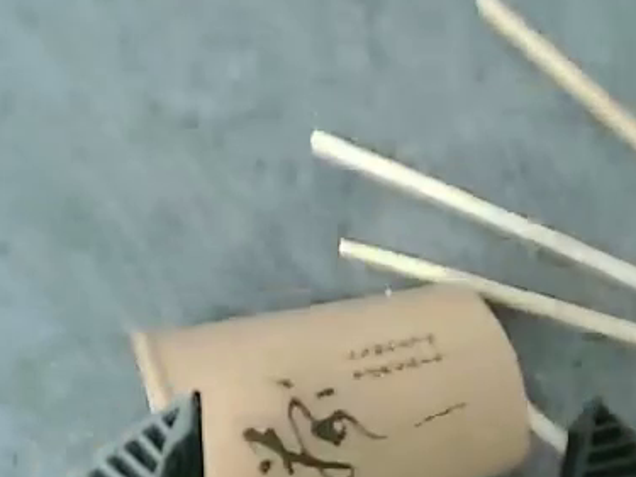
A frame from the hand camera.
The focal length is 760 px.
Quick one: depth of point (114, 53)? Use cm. approx. 27.1 centimeters
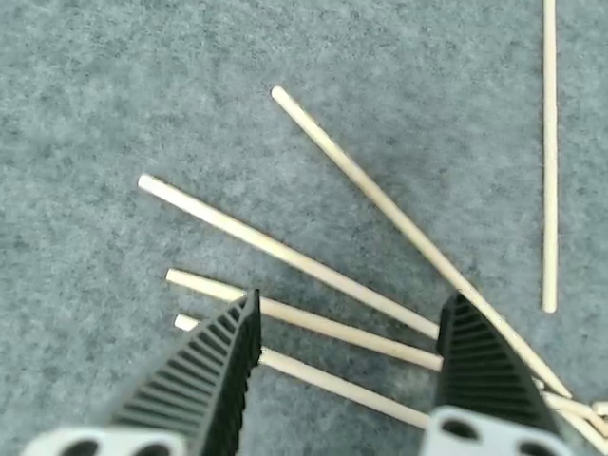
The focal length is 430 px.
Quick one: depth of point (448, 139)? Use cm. approx. 18.8 centimeters
